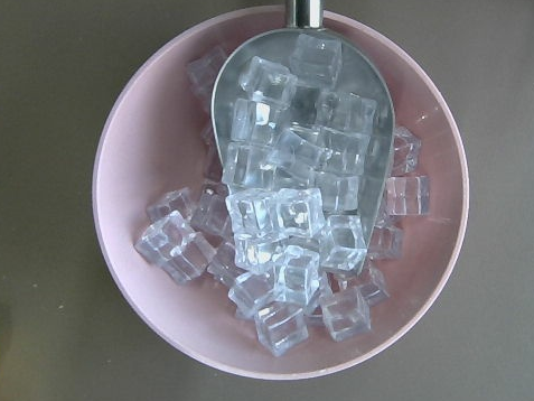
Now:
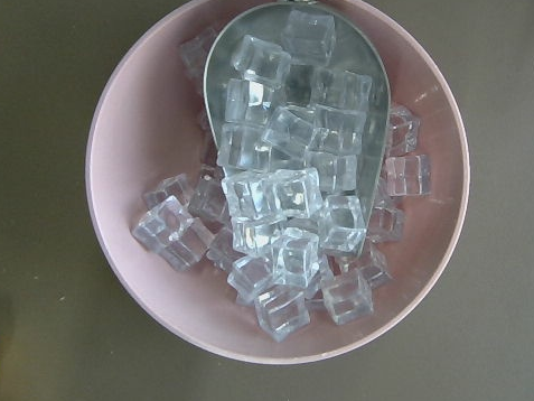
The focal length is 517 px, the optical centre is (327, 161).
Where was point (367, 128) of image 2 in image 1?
[370, 150]
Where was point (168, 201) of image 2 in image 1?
[172, 215]
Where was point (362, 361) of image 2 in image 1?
[357, 375]
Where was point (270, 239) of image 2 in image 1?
[272, 256]
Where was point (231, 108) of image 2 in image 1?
[237, 127]
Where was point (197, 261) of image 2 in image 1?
[198, 275]
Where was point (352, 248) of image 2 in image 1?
[352, 267]
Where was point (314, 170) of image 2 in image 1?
[317, 191]
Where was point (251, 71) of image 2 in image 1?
[259, 92]
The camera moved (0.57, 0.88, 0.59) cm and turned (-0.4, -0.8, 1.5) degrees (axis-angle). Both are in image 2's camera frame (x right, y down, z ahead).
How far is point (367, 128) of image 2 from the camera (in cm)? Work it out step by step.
Match in image 1: (370, 150)
Lens distortion: small
Corrected for the turn = (370, 150) rotated by (0.4, 0.8, -1.5) degrees = (377, 145)
Parallax in y = 145 - 128 = 17 px
Pixels from centre = 145 - 161 = -16 px
Depth = (focal length * move down - pixels from centre * move ahead) / parallax = (517 * 0.88 - (-16) * 0.59) / 17 = (454.96 - (-9.44)) / 17 = 464.4 / 17 = 27.3 cm
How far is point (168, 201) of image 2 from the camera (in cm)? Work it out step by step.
Match in image 1: (172, 215)
Lens distortion: small
Corrected for the turn = (172, 215) rotated by (0.4, 0.8, -1.5) degrees = (181, 215)
Parallax in y = 215 - 201 = 14 px
Pixels from centre = 215 - 161 = 54 px
Depth = (focal length * move down - pixels from centre * move ahead) / parallax = (517 * 0.88 - 54 * 0.59) / 14 = (454.96 - 31.86) / 14 = 423.1 / 14 = 30.2 cm
